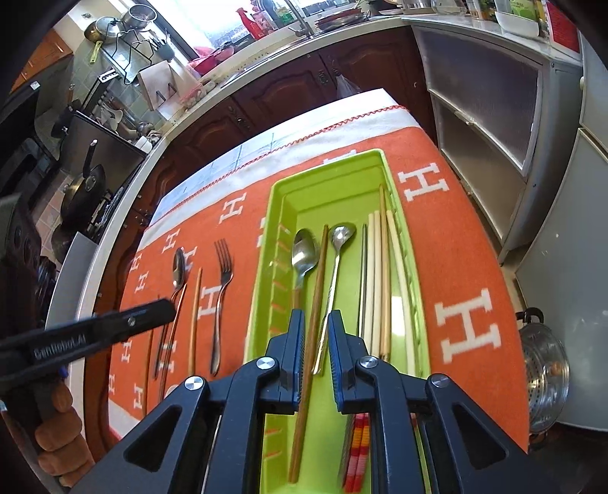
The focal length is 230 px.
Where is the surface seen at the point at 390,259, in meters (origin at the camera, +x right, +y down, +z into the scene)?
(0.064, -0.001, 0.190)

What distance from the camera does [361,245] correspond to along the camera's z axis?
211 millimetres

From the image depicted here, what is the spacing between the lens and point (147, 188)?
2.177 feet

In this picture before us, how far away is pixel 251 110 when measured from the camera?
0.774 meters

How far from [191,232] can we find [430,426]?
42.1 centimetres

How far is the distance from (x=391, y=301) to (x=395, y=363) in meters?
0.048

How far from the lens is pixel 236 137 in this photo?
2.820 ft

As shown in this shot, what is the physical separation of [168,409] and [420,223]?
0.219 m

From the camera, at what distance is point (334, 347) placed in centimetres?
9.2

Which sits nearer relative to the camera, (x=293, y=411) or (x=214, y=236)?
(x=293, y=411)

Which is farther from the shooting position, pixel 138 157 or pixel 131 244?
pixel 138 157

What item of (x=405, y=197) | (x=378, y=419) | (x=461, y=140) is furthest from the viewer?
(x=461, y=140)

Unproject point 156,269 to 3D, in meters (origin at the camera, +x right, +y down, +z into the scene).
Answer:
(-0.310, 0.018, 0.382)

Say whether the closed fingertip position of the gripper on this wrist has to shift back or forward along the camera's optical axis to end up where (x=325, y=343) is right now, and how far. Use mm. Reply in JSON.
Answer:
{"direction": "forward", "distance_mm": 49}

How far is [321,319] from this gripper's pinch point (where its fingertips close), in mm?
66

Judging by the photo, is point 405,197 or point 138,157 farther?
point 138,157

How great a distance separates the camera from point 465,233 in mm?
172

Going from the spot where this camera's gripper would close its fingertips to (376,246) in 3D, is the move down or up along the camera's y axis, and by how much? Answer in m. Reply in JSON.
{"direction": "up", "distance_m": 0.048}

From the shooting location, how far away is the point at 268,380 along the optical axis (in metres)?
0.073

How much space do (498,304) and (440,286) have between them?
5.2 cm

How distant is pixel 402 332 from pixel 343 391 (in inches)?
4.05

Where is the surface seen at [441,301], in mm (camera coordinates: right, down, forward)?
(97, 31, 158)

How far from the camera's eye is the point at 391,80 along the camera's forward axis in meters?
0.696

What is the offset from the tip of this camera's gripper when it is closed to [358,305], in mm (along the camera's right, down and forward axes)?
(34, -1, 51)

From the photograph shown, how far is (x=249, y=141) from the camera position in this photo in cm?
47.0

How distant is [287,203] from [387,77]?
862mm

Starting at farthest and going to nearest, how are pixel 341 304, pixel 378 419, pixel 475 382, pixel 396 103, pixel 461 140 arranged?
pixel 461 140 → pixel 396 103 → pixel 341 304 → pixel 475 382 → pixel 378 419
